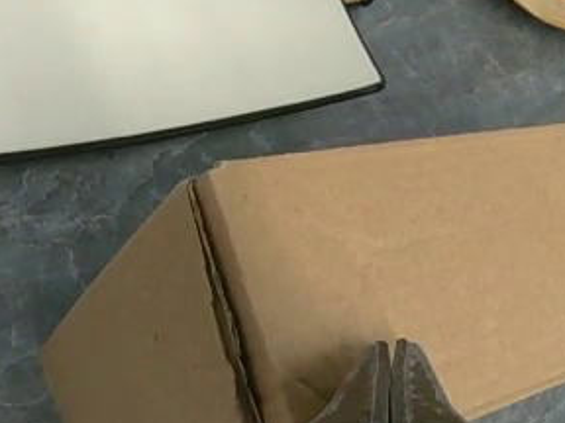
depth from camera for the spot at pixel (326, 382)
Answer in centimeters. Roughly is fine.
roughly 14cm
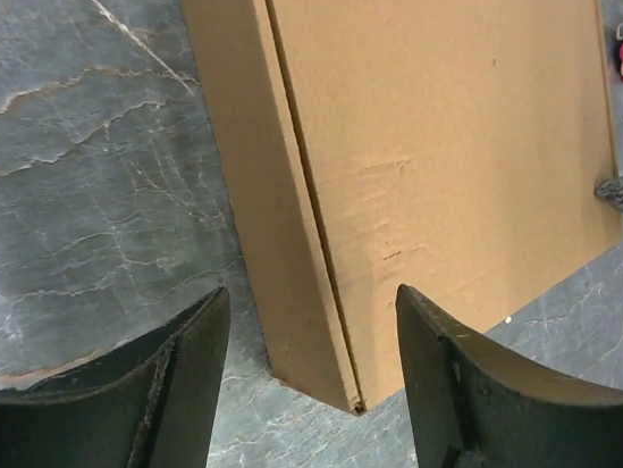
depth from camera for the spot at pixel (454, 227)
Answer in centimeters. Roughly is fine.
roughly 20cm
